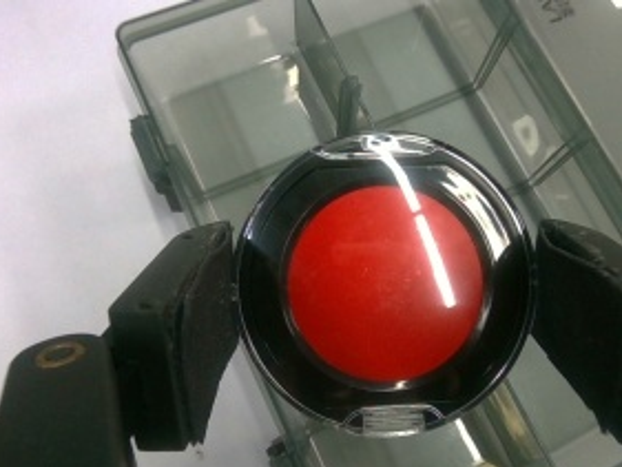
width of the round compact at 388,291 in scene = 2.2 inches
the round compact at 388,291 depth from viewpoint = 3.3 inches
